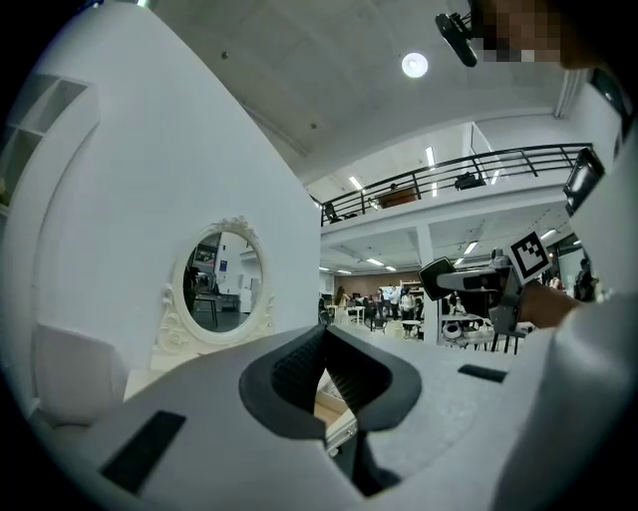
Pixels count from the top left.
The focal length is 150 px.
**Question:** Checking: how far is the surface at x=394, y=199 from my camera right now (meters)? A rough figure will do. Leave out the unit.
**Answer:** 3.07

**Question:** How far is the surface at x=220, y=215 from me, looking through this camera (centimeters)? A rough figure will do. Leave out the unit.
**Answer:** 73

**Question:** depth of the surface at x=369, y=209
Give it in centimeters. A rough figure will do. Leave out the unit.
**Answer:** 353

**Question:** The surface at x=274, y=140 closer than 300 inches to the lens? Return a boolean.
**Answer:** true

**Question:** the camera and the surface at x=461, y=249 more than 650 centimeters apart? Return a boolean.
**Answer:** false

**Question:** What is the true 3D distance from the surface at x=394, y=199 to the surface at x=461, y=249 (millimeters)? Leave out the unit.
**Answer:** 2712

